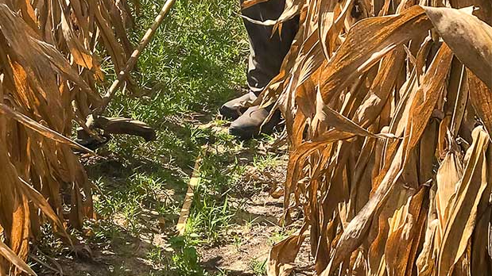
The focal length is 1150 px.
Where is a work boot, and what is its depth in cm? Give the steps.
Pixel: (254, 122)
Endpoints: (229, 132), (278, 113)
Span in the image = √((278 - 229)² + (132 - 113)²) = 53 px
Actual span ≈ 22.5 cm
Distance = focal length × actual span / span in the image = 1150 × 22.5 / 53 = 488.2 cm
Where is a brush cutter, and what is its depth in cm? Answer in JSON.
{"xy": [158, 21], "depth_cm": 487.0}
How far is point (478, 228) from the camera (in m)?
2.71
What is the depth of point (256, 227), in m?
4.24
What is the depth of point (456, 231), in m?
2.69
